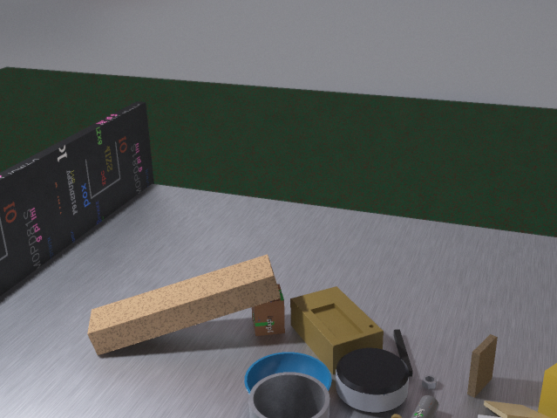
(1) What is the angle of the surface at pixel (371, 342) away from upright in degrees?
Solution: 0 deg
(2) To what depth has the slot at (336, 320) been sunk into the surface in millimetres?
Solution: 6mm
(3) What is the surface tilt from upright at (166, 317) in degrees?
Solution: 0 deg
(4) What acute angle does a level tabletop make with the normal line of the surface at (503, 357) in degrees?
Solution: 90 deg
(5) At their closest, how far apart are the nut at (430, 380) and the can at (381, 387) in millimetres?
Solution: 20mm
